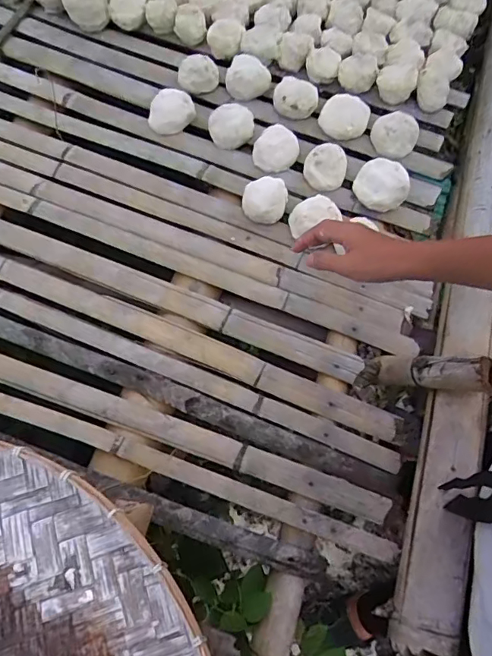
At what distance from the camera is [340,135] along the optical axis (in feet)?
2.850

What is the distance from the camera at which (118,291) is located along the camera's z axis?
792mm

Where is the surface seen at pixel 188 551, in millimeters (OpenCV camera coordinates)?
(-97, 378, 836)

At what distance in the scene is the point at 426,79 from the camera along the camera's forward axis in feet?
2.834

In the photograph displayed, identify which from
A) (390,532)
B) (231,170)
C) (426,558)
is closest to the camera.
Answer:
(426,558)

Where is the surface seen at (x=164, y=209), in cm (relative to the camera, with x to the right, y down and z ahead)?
(-13.8, -20.1, 83.8)

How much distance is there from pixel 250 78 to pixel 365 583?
3.804 feet

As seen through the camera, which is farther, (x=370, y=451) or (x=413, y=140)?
(x=413, y=140)

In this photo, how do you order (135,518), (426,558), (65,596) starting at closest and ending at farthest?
1. (65,596)
2. (135,518)
3. (426,558)

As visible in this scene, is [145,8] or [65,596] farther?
[145,8]

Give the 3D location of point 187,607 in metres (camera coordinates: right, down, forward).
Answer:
(-0.052, 0.245, 0.434)

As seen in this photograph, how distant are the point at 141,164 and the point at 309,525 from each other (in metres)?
0.651

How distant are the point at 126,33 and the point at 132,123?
0.716 feet

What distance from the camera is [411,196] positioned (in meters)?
0.828

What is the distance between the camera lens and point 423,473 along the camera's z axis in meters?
0.669

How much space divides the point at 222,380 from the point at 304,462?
0.169m

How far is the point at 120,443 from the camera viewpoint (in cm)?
70.6

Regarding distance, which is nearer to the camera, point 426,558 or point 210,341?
point 426,558

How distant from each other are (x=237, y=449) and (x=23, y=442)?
0.305m

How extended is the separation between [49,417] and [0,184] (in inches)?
16.85

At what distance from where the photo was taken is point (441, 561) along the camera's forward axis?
2.008 ft

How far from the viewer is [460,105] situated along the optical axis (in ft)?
2.916

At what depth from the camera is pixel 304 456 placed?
708 mm
